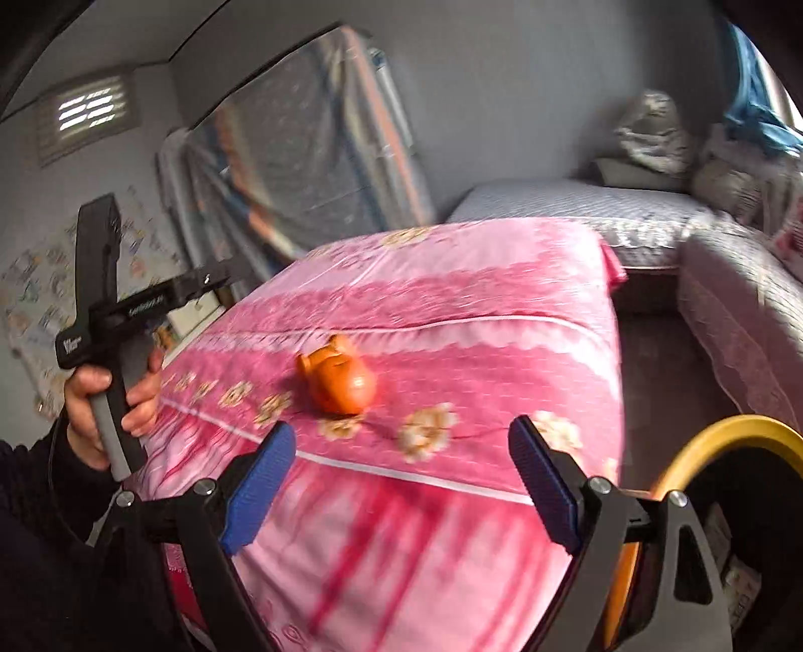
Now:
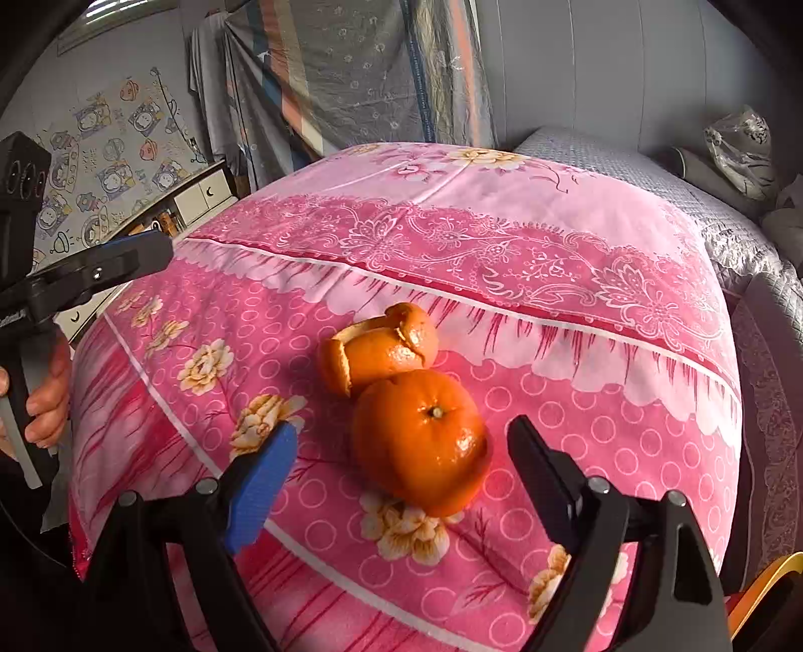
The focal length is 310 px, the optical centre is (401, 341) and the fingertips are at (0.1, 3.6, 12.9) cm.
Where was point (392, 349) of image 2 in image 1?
[328, 354]
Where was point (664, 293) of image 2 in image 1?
[506, 285]
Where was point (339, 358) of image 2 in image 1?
[304, 363]
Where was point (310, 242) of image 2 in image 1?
[289, 323]
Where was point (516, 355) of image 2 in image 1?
[400, 347]
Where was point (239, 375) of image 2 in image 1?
[256, 392]
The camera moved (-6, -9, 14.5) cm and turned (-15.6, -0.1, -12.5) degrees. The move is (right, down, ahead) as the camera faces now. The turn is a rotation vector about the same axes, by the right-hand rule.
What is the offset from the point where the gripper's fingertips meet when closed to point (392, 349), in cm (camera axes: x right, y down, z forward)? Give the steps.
In image 1: (328, 354)
Lens distortion: small
With the camera's turn undone = (328, 354) rotated by (15.6, 0.1, 12.5) degrees = (334, 252)
Disparity in y = 252 − 349 = -97 px
Pixels from centre = 252 − 341 = -89 px
Depth = (focal length × move down − pixels from centre × move ahead) ÷ disparity = (310 × (-9) − (-89) × 14.5) ÷ (-97) = (-2790 − (-1290.5)) ÷ (-97) = -1499.5 ÷ (-97) = 15.5 cm
Right of the camera = (x − centre x) × depth ÷ focal length = (392 − 401) × 15.5 ÷ 310 = -0.5 cm
Down from the camera = (y − centre y) × depth ÷ focal length = (349 − 341) × 15.5 ÷ 310 = 0.4 cm
From the fingertips = (right, down, depth) − fingertips = (-0.5, 0.4, 15.5) − (0.1, 3.6, 12.9) = (-0.6, -3.2, 2.6) cm
Between the fingers? no
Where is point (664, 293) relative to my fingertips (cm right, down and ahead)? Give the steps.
In image 1: (506, 285)
Lens distortion: too large to triangulate
Estimated depth ≈ 17.6 cm
Right of the camera ≈ 20.8 cm
Down from the camera ≈ -3.8 cm
From the fingertips = (right, down, depth) − fingertips = (20.8, -3.8, 17.6) − (0.1, 3.6, 12.9) = (20.7, -7.4, 4.7) cm
Between the fingers? no
